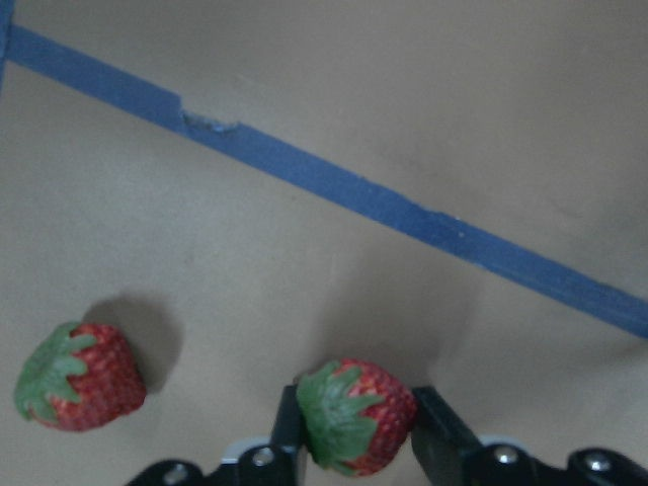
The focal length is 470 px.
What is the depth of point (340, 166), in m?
0.126
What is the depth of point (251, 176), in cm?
13.0
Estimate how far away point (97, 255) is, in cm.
14.4
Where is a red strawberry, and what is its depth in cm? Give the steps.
Pixel: (79, 380)
Opposite edges: (52, 332), (94, 426)
Apparent size = √((94 - 52)² + (426 - 332)²) = 103 px
True size ≈ 3.0 cm
Distance = focal length × true size / apparent size = 470 × 3.0 / 103 = 13.7 cm
